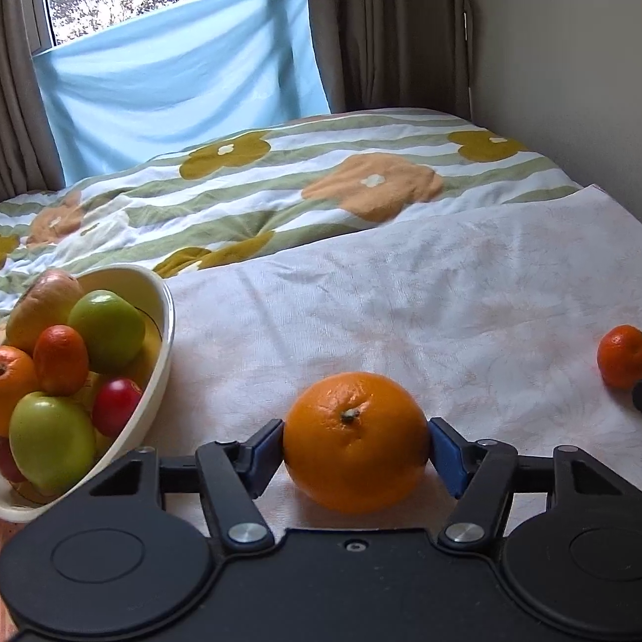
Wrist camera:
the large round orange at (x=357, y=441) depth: 12.1 centimeters
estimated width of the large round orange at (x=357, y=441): 5.3 centimeters
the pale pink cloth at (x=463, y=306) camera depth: 22.5 centimeters
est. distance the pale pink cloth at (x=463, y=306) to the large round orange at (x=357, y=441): 13.6 centimeters
